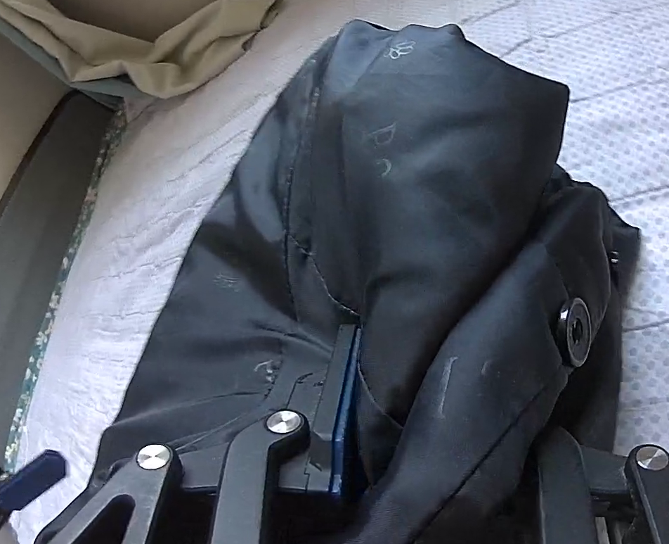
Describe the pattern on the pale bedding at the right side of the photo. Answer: The pale bedding has a pattern of small light grey-blue dots.
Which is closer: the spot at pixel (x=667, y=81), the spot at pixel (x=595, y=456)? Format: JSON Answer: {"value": "spot at pixel (x=595, y=456)"}
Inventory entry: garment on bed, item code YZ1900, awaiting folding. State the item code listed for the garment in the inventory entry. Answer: The item code listed for the garment is YZ1900.
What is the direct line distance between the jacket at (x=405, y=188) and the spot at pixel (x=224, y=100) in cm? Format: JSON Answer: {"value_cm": 63.3}
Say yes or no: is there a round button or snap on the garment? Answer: Yes, there is.
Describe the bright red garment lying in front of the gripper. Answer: The garment in front of the gripper is black, not bright red.
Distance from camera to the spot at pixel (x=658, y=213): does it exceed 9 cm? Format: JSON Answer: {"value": true}
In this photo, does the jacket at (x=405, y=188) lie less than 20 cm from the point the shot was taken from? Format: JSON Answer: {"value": true}
